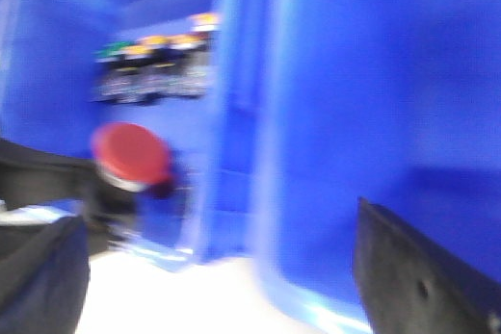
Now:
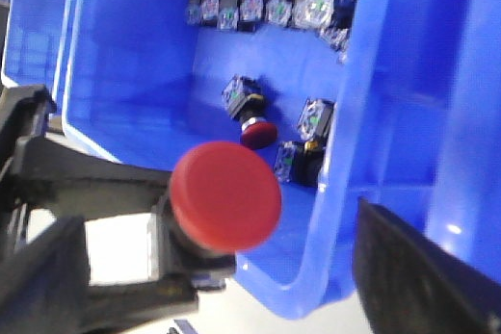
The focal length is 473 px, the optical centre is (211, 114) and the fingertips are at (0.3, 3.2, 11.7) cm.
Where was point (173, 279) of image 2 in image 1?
[97, 220]
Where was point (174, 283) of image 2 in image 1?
[98, 222]
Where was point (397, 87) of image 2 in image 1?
[241, 103]
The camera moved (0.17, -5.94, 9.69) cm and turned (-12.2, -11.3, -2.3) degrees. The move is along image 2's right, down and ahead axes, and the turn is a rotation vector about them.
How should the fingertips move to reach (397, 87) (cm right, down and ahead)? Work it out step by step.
Match in image 1: (241, 103)
Lens distortion: small
Without the rotation = (241, 103) rotated by (12.2, 11.3, 2.3) degrees = (342, 1)
Disparity in y = 1 − 87 = -86 px
Pixels from centre = 1 − 114 = -113 px
Depth = (focal length × move down − pixels from centre × move ahead) / disparity = (473 × (-5.94) − (-113) × 9.69) / (-86) = (-2809.62 − (-1094.97)) / (-86) = -1714.65 / (-86) = 19.9 cm
Right of the camera = (x − centre x) × depth / focal length = (397 − 211) × 19.9 / 473 = 7.8 cm
Down from the camera = (y − centre y) × depth / focal length = (87 − 114) × 19.9 / 473 = -1.1 cm
From the fingertips = (right, down, depth) − fingertips = (7.8, -1.1, 19.9) − (0.3, 3.2, 11.7) = (7.5, -4.3, 8.2) cm
Between the fingers? no
